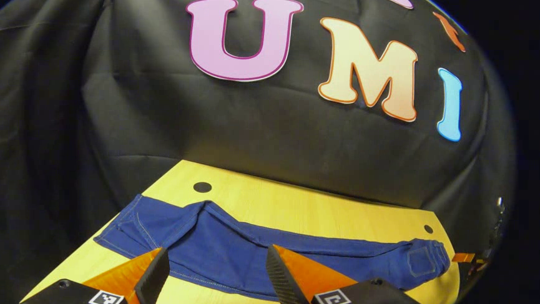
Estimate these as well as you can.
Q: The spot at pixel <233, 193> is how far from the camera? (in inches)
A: 22.2 inches from the camera.
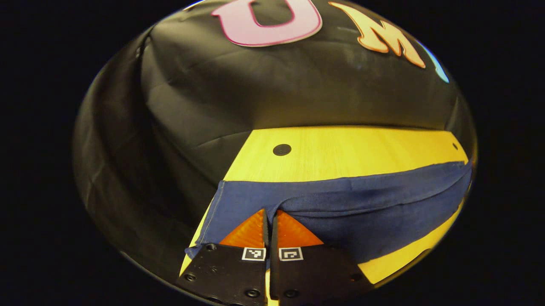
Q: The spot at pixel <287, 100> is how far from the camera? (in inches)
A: 14.9 inches from the camera.
